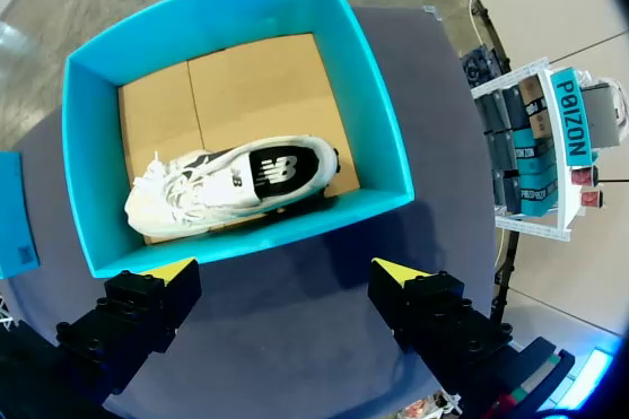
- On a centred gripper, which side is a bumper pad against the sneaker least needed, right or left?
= right
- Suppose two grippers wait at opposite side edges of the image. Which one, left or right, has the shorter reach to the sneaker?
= left
